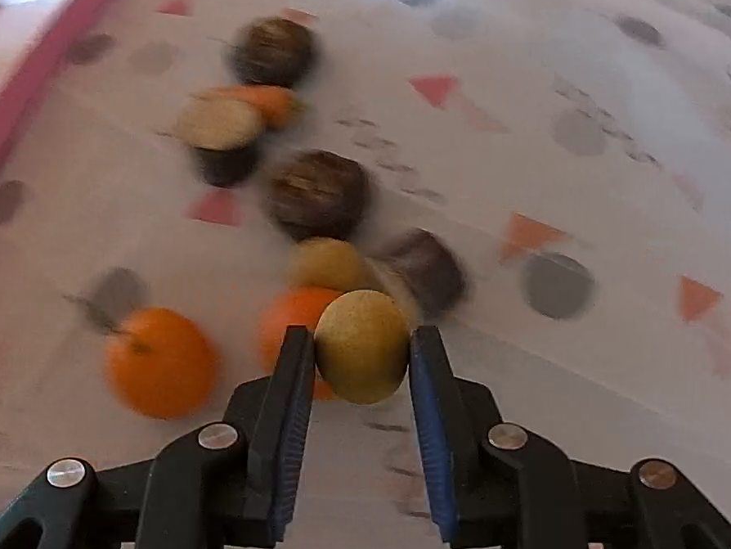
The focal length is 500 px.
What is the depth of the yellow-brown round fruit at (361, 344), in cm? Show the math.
True size ≈ 2.8 cm
Opposite edges: (361, 290), (361, 403)
Size in the image = 403 - 290 = 113 px
Distance = focal length * true size / size in the image = 500 * 2.8 / 113 = 12.4 cm
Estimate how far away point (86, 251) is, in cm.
21.2
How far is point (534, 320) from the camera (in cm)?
18.9
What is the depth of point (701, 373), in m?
0.168
